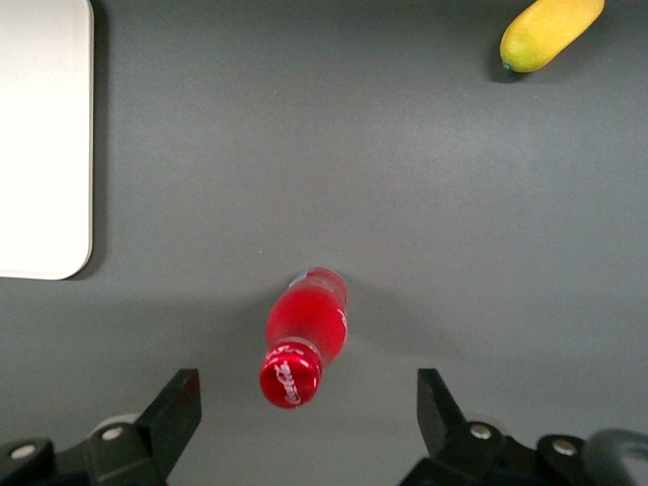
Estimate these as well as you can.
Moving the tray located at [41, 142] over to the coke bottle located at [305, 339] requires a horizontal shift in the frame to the right.
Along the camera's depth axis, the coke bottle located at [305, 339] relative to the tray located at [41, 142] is closer.
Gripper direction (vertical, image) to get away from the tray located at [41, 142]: down.
